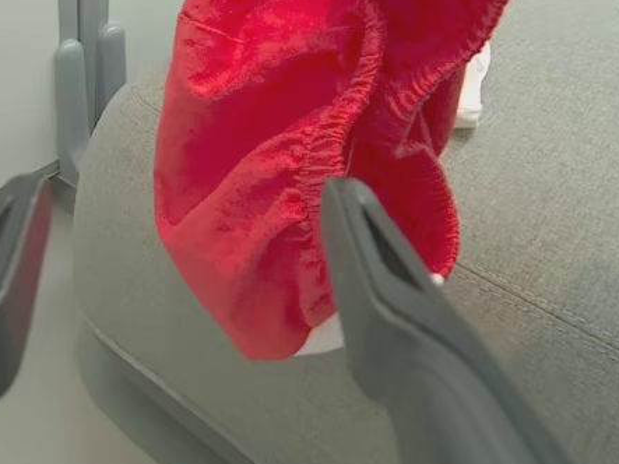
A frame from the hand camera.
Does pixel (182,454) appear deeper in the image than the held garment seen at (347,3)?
yes

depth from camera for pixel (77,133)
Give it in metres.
0.791 m

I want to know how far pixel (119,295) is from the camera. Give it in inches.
20.5 in

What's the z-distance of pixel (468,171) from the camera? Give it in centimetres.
42.8 cm

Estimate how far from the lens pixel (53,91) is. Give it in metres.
0.752 m

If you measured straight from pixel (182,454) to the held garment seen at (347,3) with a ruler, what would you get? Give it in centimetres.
50.7 cm

